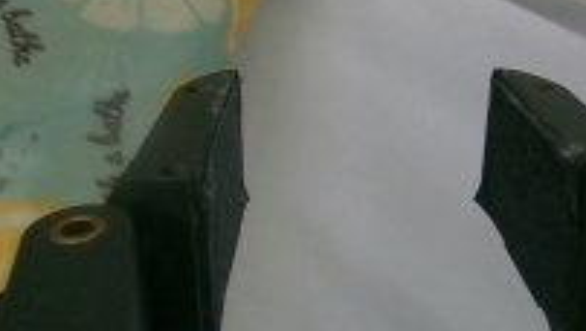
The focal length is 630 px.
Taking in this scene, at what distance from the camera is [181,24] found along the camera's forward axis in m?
0.16

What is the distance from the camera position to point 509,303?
0.16m

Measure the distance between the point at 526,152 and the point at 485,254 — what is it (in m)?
0.08

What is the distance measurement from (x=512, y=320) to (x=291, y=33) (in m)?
0.12

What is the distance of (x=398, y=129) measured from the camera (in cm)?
18.9

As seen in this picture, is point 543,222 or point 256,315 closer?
point 543,222

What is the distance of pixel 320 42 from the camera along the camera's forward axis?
21.3 centimetres

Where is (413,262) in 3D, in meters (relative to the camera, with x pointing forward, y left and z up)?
(0.168, -0.032, -0.025)

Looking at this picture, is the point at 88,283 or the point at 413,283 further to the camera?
the point at 413,283

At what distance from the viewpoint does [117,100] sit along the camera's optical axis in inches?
5.76

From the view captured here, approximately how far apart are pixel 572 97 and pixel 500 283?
0.274 ft

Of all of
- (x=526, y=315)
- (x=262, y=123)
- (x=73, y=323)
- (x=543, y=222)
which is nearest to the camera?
(x=73, y=323)

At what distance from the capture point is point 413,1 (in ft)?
0.70

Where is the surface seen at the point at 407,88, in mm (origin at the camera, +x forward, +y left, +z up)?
(196, -36, 24)

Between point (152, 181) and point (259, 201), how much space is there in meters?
0.11

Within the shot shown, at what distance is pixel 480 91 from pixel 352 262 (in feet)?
0.22

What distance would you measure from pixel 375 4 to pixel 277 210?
0.08 m

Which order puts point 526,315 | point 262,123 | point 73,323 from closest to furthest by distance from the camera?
point 73,323, point 526,315, point 262,123

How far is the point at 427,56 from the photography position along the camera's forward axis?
200 millimetres

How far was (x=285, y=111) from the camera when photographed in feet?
0.66

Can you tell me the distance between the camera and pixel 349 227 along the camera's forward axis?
17.6cm

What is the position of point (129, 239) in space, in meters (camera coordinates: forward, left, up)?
(0.069, 0.017, -0.008)

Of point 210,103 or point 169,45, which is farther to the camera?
point 169,45
